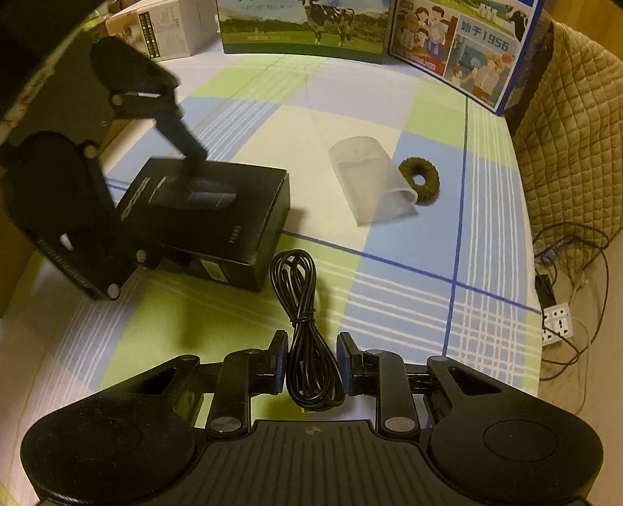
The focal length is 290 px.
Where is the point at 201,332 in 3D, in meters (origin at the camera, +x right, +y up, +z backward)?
(-0.076, -0.054, -0.189)

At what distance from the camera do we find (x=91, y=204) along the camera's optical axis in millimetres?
110

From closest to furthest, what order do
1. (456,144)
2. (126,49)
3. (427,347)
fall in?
1. (126,49)
2. (427,347)
3. (456,144)

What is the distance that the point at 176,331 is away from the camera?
0.19 meters

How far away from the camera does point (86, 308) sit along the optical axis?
0.19m

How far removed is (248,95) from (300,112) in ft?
0.28

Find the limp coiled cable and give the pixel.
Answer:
(303, 311)

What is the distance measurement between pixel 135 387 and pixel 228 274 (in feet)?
0.41

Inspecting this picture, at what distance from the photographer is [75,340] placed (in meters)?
0.18

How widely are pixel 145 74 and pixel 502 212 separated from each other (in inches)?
12.73

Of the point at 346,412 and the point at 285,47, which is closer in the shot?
the point at 346,412

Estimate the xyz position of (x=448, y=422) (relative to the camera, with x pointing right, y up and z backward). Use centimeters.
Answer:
(3.1, -3.7, -5.2)

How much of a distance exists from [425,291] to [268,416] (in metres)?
0.14

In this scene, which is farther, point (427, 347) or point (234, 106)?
point (234, 106)

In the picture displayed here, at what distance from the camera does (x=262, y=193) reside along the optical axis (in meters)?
0.19

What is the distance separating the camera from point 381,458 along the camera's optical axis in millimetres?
45

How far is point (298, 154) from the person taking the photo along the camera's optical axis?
279mm

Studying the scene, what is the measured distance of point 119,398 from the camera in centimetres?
5.6
